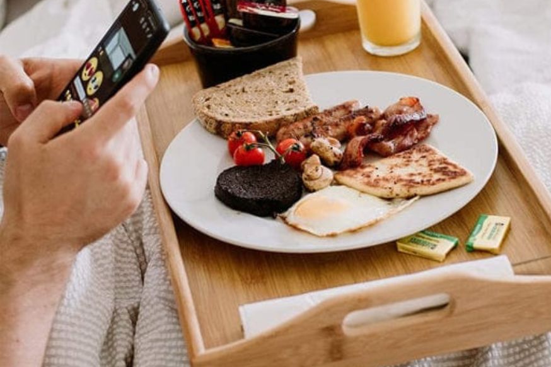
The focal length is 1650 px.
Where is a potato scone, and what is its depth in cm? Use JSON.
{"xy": [406, 174], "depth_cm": 133.2}
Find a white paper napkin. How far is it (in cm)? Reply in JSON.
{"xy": [355, 319], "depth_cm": 121.6}
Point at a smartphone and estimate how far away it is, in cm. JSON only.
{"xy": [118, 54], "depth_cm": 129.1}
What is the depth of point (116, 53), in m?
1.295
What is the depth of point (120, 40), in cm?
129.7
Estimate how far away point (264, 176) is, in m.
1.340
